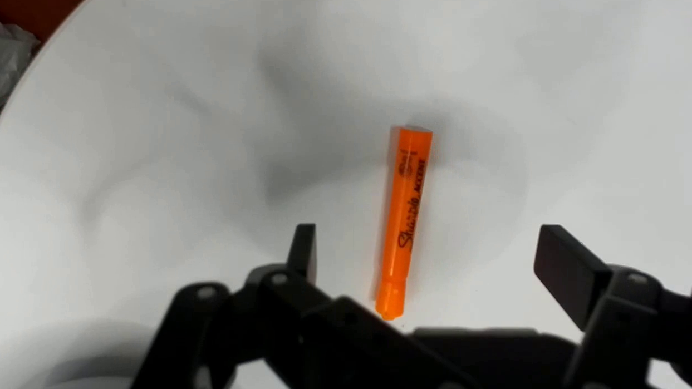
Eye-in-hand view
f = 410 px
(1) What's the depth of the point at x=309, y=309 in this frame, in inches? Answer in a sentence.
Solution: The point at x=309, y=309 sits 3.8 inches from the camera.
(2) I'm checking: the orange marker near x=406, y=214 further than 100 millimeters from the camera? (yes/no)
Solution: Yes.
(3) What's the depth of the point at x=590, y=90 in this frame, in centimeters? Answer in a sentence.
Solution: The point at x=590, y=90 is at a depth of 23.0 centimeters.
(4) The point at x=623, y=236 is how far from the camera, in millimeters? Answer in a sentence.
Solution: From the viewpoint of this photo, the point at x=623, y=236 is 259 millimeters away.
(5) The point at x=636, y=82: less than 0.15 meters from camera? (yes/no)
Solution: No.
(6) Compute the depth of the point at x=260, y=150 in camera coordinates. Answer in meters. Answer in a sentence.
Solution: The point at x=260, y=150 is at a depth of 0.226 meters.
